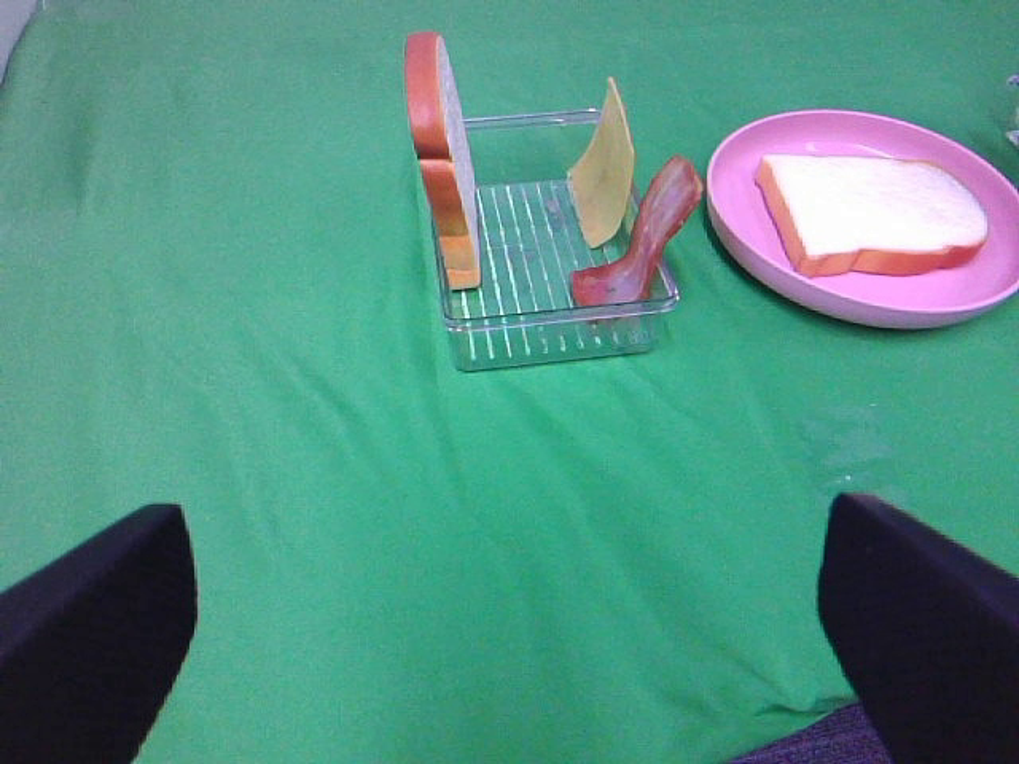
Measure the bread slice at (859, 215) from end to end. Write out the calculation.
Real size ≈ 13.5 cm
Edge pixels: (771, 215), (984, 215)
Size in the image = 984 - 771 = 213 px
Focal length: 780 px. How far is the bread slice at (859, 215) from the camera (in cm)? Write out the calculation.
Distance = focal length * real size / size in the image = 780 * 13.5 / 213 = 49.4 cm
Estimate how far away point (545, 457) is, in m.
0.426
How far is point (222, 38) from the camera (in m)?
0.704
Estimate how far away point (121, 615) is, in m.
0.099
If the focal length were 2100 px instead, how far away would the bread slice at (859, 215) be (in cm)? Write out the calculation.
Distance = focal length * real size / size in the image = 2100 * 13.5 / 213 = 133.1 cm
